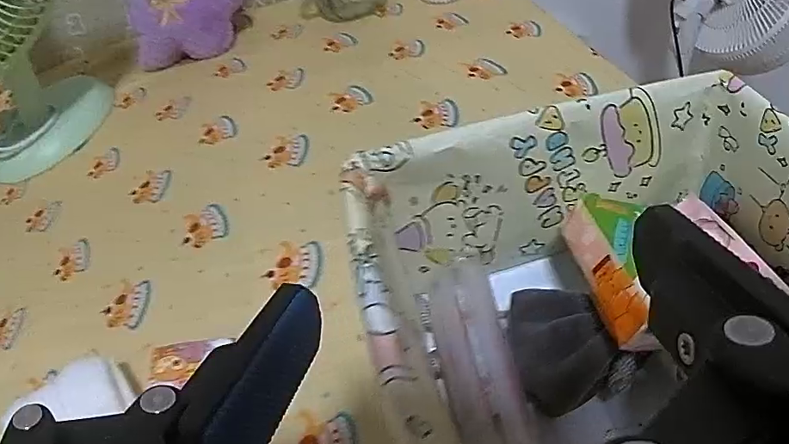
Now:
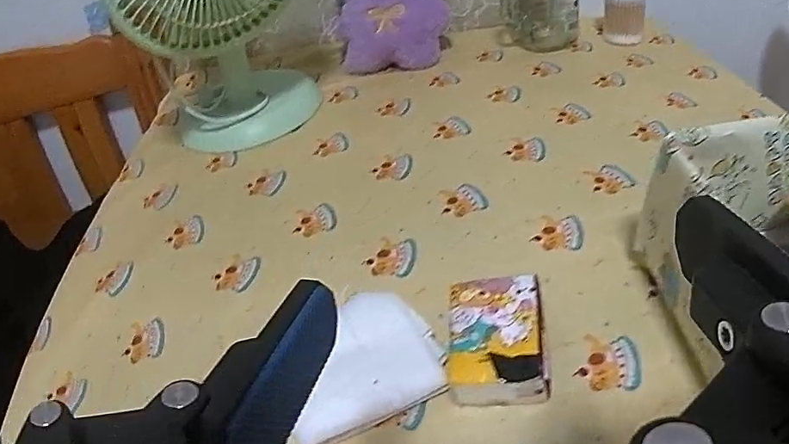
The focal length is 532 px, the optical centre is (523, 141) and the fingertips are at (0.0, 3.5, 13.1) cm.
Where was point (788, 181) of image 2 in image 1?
[567, 197]
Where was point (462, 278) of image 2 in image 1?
[166, 339]
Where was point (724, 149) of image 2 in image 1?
[442, 169]
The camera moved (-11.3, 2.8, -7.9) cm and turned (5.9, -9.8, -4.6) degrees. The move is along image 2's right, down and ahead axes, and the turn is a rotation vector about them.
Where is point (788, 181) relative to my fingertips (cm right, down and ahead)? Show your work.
Same point in image 1: (567, 197)
Lens distortion: too large to triangulate
Estimated depth ~ 31.5 cm
Right of the camera ~ 17.2 cm
Down from the camera ~ 2.6 cm
From the fingertips = (right, down, depth) - fingertips = (17.2, 2.6, 31.5) - (0.0, 3.5, 13.1) = (17.2, -0.9, 18.4) cm
Between the fingers? no
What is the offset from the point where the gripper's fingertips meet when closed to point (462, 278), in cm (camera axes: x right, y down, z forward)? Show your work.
Same point in image 1: (166, 339)
Lens distortion: too large to triangulate
Estimated depth ~ 33.2 cm
Right of the camera ~ -3.9 cm
Down from the camera ~ 8.8 cm
From the fingertips = (right, down, depth) - fingertips = (-3.9, 8.8, 33.2) - (0.0, 3.5, 13.1) = (-3.9, 5.3, 20.1) cm
Between the fingers? no
